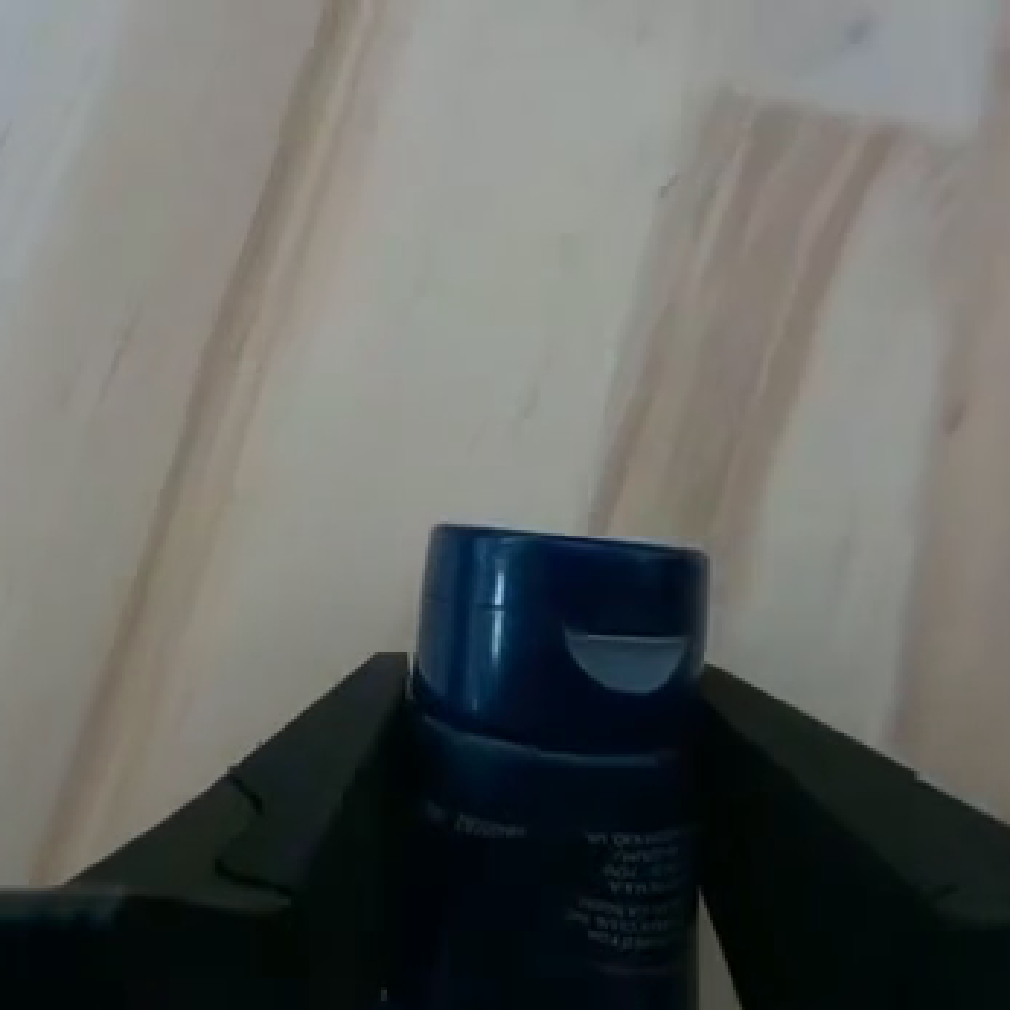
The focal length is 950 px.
(1) I'm about to grab the cap. How wide is it? No need to be exact. Use a full sentence.
Solution: The breadth of the cap is about 2 cm.
(2) Kindly provide the distance between the cap at pixel (537, 635) and the dark blue bottle at pixel (557, 761). No need to be exact. Use a full sentence.
Solution: Measured point to point, the cap and the dark blue bottle are 1 cm apart.
(3) Roughly how long would you say the cap is? No need to be exact. Use a full sentence.
Solution: The span of the cap along its longest direction is 3 cm.
(4) If I'm looking through this camera, how far away is the cap? No need to be exact. Use a full sentence.
Solution: The camera is separated from the cap by 8 cm.
(5) Looking at this photo, what's the depth of the dark blue bottle? No need to be exact. Use a full sentence.
Solution: The dark blue bottle appears at a camera distance of 8 cm.
